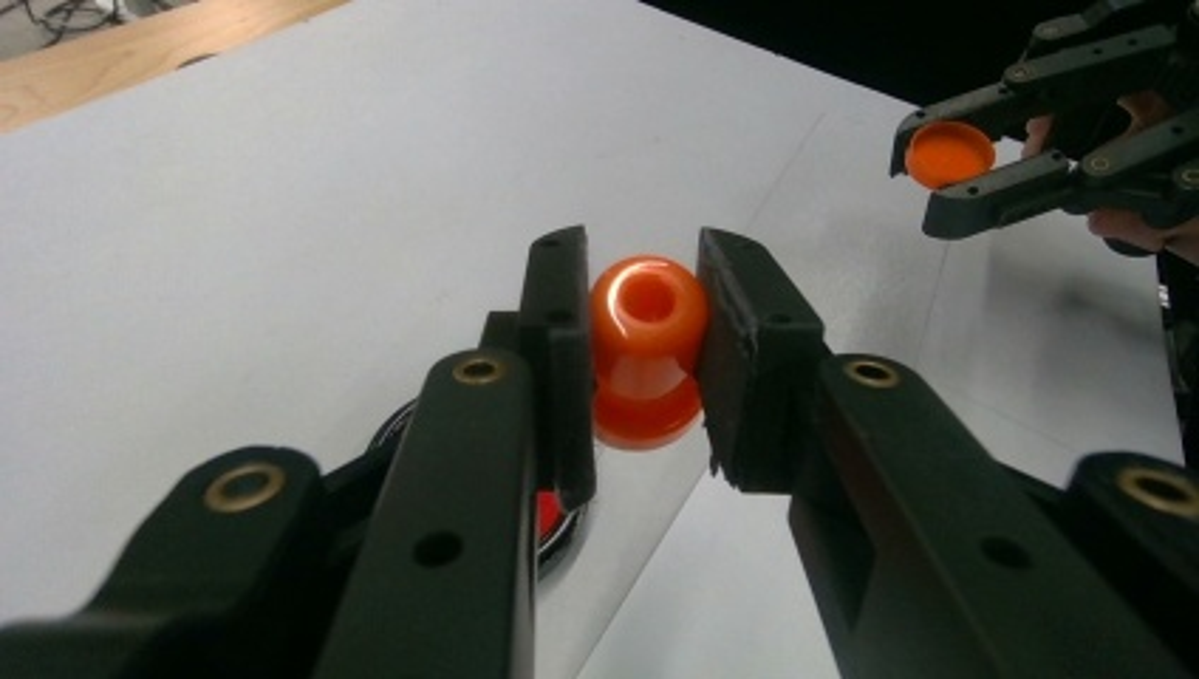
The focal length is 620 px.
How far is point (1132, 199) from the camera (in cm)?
19.1
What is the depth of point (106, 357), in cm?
20.3
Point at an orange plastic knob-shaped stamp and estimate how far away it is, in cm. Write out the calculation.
Position in the image: (646, 292)
Endpoints: (648, 256), (648, 448)
Size in pixels = 448 - 256 = 192 px
Physical size: about 3.2 cm
Depth = focal length * physical size / size in pixels = 620 * 3.2 / 192 = 10.3 cm
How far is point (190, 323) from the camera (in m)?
0.217
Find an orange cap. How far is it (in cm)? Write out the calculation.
Position in the image: (951, 151)
Endpoints: (906, 165), (986, 138)
Size in pixels = sqrt((986 - 906)^2 + (165 - 138)^2) = 84 px
Physical size: about 2.8 cm
Depth = focal length * physical size / size in pixels = 620 * 2.8 / 84 = 20.7 cm
